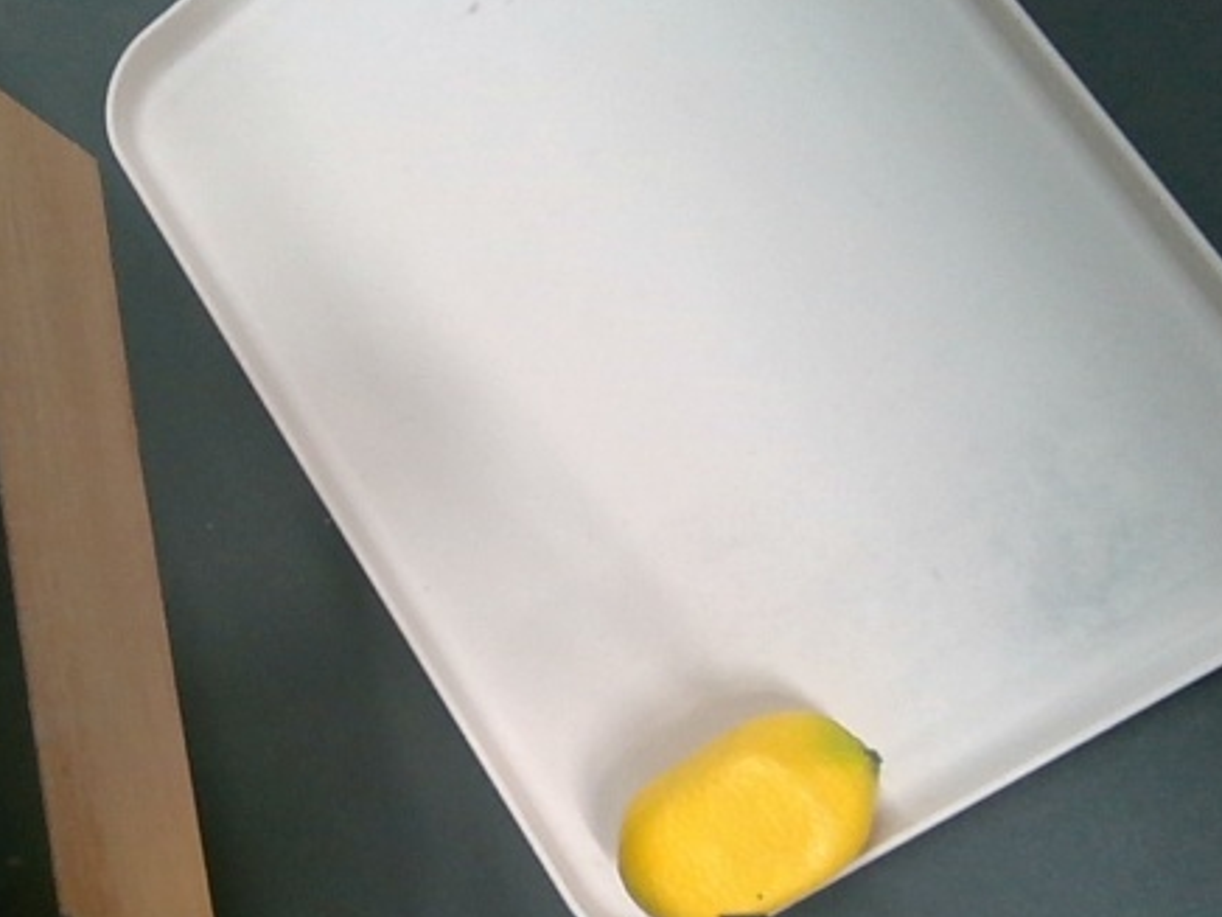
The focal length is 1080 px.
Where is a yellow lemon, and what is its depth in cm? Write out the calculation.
Position in the image: (752, 823)
Endpoints: (633, 897), (868, 748)
Apparent size = √((868 - 633)² + (897 - 748)²) = 278 px
Real size ≈ 8.2 cm
Depth = focal length · real size / apparent size = 1080 · 8.2 / 278 = 31.9 cm
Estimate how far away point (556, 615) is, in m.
0.37
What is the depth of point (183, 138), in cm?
40.9
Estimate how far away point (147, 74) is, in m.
0.41
